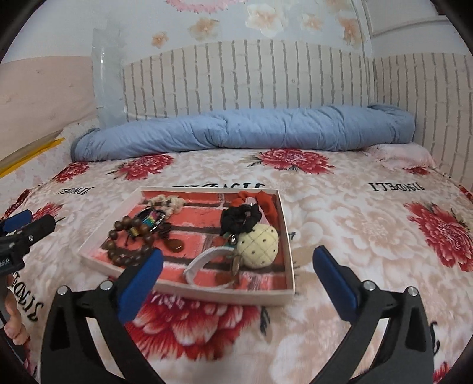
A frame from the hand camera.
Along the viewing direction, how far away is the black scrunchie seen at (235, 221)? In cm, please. 26.5cm
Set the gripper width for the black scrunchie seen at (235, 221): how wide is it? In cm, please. 6.3cm
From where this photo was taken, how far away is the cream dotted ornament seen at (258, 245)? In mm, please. 230mm
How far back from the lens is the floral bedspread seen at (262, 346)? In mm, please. 144mm
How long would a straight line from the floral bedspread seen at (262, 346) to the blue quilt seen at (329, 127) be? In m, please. 0.794m
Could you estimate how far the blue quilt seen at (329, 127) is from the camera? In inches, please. 26.8in
